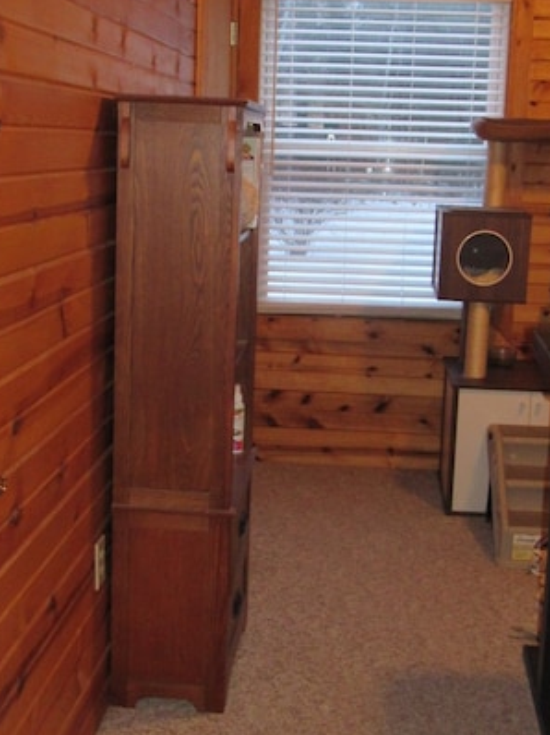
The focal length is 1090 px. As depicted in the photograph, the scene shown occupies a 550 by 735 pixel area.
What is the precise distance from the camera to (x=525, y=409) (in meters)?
4.39

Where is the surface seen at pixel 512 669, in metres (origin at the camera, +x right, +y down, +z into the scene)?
(0.69, 0.88, 3.17)

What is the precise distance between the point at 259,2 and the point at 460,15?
2.97ft

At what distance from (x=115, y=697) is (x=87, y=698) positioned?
0.75ft

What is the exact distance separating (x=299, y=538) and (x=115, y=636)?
138 centimetres

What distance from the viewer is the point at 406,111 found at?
4.93m

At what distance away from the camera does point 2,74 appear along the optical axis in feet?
6.31

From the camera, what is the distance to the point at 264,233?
5.04 metres

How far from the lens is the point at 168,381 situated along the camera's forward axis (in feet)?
9.02

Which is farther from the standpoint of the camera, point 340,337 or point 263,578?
point 340,337

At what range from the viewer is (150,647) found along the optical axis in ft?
9.41

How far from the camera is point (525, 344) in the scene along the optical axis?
16.3 feet

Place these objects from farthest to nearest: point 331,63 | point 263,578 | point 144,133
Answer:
point 331,63, point 263,578, point 144,133

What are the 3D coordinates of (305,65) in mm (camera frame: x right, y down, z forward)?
(139, -1375, 4940)

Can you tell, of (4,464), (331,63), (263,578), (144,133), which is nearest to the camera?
(4,464)

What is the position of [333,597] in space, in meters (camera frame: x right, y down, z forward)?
(0.19, 0.76, 3.62)

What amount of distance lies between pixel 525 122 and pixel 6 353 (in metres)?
3.00

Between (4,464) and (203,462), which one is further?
(203,462)

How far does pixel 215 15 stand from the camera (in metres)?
4.18

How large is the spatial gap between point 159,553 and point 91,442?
1.20ft

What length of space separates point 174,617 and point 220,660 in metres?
0.16

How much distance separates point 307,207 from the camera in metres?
5.02

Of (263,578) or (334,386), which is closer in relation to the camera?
(263,578)
